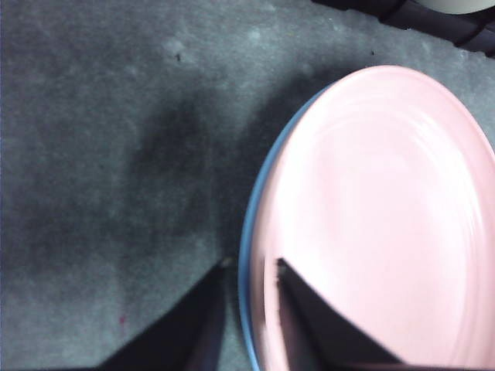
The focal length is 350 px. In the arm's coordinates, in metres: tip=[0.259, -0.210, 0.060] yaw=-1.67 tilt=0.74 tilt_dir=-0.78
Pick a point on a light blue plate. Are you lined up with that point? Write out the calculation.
Light blue plate: at (244, 254)
Going straight down, the gripper lands at: (255, 270)
Offset right in the image ≈ -0.001 m
Offset up in the image ≈ 0.006 m
Image right, in the arm's axes = (cos(yaw), sin(yaw)) = (cos(-1.67), sin(-1.67)) = (-0.099, -0.995)
Image up, in the arm's axes = (-sin(yaw), cos(yaw)) = (0.995, -0.099)
Move = offset right * image right + offset up * image up = -0.001 * (-0.099, -0.995) + 0.006 * (0.995, -0.099) = (0.006, 0.000) m
Goal = tip + move = (0.259, -0.210) + (0.006, 0.000) = (0.265, -0.210) m
Distance to move = sqrt(0.006^2 + 0.000^2) = 0.006 m
Lined up (within 0.02 m)? 0.006 < 0.02, so yes
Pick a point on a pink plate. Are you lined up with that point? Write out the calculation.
Pink plate: at (377, 205)
Going straight down, the gripper lands at: (255, 270)
Offset right in the image ≈ 0.092 m
Offset up in the image ≈ 0.032 m
Image right, in the arm's axes = (cos(yaw), sin(yaw)) = (cos(-1.67), sin(-1.67)) = (-0.099, -0.995)
Image up, in the arm's axes = (-sin(yaw), cos(yaw)) = (0.995, -0.099)
Move = offset right * image right + offset up * image up = 0.092 * (-0.099, -0.995) + 0.032 * (0.995, -0.099) = (0.023, -0.095) m
Goal = tip + move = (0.259, -0.210) + (0.023, -0.095) = (0.282, -0.305) m
Distance to move = sqrt(0.023^2 + (-0.095)^2) = 0.098 m
Lined up (within 0.02 m)? 0.098 >= 0.02, so no
